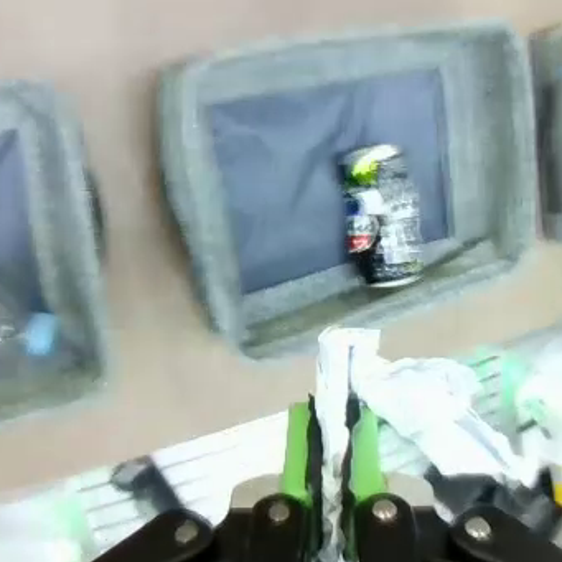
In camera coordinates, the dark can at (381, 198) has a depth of 47.1 cm.
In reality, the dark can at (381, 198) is 6.0 cm wide.
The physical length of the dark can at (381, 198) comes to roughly 11.2 cm.
